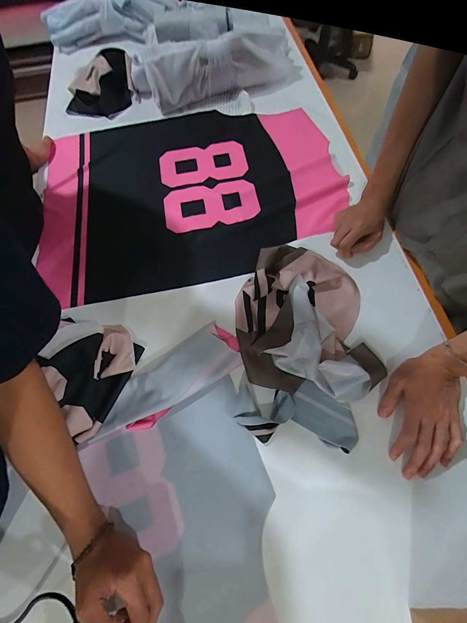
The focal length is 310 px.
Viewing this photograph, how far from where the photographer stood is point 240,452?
46.9 centimetres

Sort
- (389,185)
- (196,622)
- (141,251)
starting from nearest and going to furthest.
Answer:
(196,622), (389,185), (141,251)

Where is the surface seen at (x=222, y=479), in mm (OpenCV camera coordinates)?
(-16, 251, 456)

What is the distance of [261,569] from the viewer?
40.7 cm

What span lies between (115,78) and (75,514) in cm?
111.0

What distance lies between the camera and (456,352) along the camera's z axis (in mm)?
437

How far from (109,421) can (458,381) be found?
1.831ft

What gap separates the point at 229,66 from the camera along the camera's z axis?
0.862 meters

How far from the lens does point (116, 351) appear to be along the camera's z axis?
0.542 metres

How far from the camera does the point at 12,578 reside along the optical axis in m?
0.424

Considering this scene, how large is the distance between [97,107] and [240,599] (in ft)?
3.840

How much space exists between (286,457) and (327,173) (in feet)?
2.091

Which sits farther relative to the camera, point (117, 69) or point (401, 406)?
point (117, 69)

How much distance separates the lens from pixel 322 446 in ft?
1.536

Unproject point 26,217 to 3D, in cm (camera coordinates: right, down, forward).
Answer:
(-40.4, -18.3, 59.7)

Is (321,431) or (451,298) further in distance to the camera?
(451,298)

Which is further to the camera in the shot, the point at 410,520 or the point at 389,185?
the point at 389,185

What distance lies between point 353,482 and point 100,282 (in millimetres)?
673

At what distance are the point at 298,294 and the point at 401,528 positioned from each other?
381 millimetres

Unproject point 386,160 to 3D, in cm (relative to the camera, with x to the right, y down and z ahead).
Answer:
(29.2, -28.9, 58.4)

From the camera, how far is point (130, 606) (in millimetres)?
348

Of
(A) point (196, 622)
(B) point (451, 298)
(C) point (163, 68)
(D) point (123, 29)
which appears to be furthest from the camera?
(D) point (123, 29)

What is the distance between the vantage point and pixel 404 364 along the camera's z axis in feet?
1.632
